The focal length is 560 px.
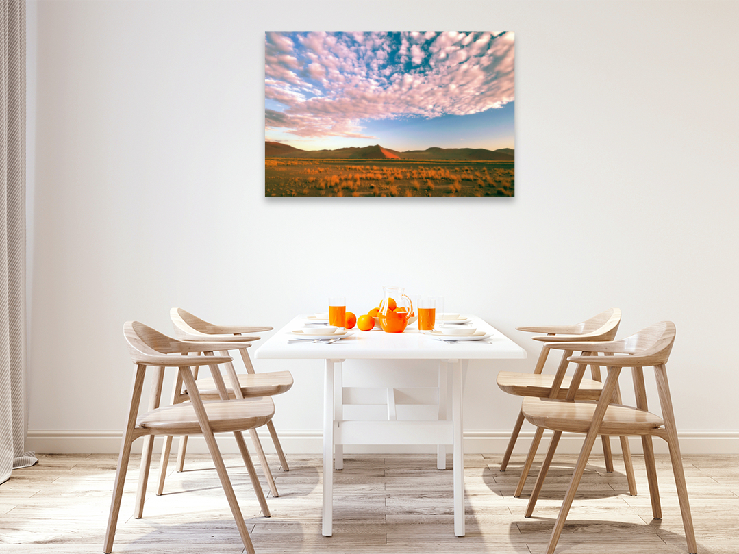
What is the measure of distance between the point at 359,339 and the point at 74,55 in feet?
7.64

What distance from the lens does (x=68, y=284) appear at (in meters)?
3.08

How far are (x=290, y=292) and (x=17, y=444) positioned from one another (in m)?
1.56

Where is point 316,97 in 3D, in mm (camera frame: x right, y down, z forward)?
(-292, -981, 3065)

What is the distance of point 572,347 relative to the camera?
2042 millimetres

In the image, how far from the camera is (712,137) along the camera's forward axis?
119 inches

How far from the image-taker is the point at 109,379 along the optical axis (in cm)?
309

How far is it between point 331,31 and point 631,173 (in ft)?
5.94

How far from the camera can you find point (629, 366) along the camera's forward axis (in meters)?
1.85

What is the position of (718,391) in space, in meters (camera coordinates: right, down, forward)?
(1.91, 0.63, 3.04)

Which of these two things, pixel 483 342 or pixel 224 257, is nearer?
pixel 483 342

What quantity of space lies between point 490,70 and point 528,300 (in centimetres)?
127

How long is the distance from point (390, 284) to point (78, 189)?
5.84 feet

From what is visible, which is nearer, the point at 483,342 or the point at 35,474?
the point at 483,342

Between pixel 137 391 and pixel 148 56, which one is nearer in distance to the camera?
pixel 137 391

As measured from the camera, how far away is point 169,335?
313 cm

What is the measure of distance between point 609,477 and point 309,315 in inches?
66.5

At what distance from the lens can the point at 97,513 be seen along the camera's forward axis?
2.30m

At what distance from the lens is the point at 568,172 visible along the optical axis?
305 cm

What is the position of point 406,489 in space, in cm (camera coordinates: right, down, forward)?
(17, 96, 253)

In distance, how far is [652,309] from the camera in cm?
305
